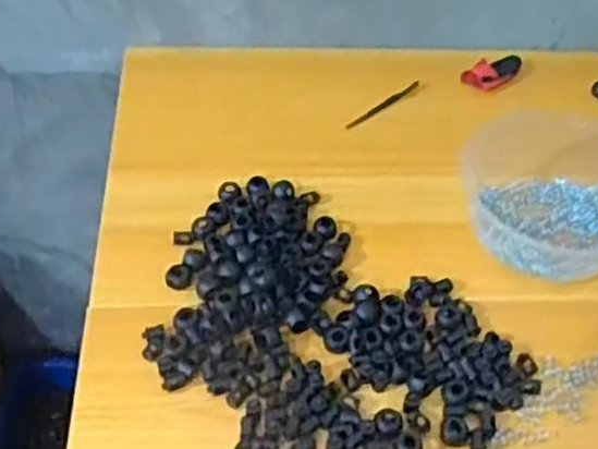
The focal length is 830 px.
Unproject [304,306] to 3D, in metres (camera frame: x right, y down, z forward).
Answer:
(0.004, 0.054, 0.544)

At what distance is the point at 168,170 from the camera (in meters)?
0.65

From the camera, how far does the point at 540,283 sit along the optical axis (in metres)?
0.57

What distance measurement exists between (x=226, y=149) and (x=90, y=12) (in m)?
0.19

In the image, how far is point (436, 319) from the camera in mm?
550

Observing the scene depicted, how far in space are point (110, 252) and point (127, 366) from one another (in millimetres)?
99

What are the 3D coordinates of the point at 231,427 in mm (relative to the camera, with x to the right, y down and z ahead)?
(-40, 121, 493)

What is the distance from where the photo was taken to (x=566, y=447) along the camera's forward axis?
494 millimetres

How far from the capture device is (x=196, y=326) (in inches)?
21.09

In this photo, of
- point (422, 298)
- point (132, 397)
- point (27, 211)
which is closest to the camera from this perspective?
point (132, 397)

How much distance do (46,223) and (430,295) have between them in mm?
518

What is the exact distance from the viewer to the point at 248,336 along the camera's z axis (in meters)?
0.53

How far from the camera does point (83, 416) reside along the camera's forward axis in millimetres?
497

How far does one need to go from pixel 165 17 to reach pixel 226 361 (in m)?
0.35

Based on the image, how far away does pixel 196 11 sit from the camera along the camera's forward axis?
0.74 metres

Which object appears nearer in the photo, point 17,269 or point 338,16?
point 338,16

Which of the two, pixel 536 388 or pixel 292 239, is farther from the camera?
pixel 292 239

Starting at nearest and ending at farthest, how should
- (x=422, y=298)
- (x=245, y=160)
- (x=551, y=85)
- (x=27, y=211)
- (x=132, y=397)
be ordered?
(x=132, y=397)
(x=422, y=298)
(x=245, y=160)
(x=551, y=85)
(x=27, y=211)

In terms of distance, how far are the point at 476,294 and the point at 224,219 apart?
185mm

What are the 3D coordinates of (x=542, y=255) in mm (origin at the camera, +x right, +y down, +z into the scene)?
(174, 22, 587)

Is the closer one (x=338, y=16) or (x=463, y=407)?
(x=463, y=407)

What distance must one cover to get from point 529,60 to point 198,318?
402mm

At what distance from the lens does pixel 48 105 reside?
80.4 centimetres
